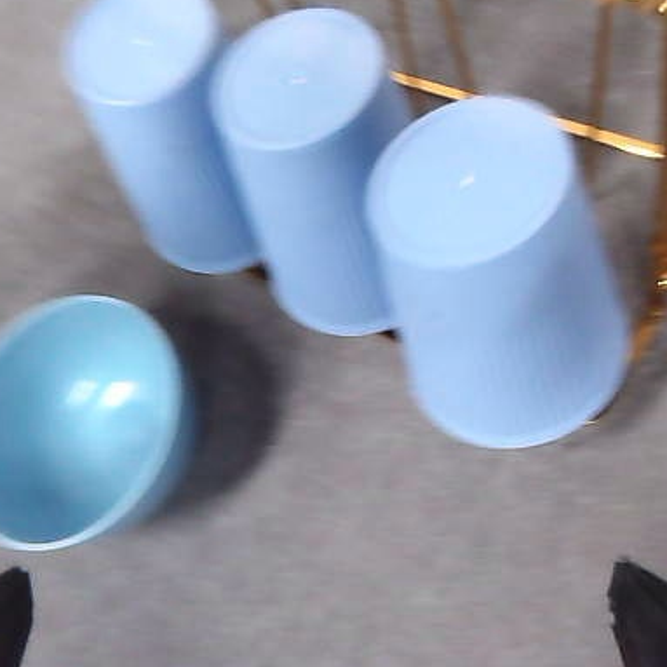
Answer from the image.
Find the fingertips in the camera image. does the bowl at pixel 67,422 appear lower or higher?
Higher.
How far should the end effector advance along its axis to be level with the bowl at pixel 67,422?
Approximately 27.3cm.
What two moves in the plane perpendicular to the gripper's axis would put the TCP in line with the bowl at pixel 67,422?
Left: 13.2cm, down: 8.5cm.
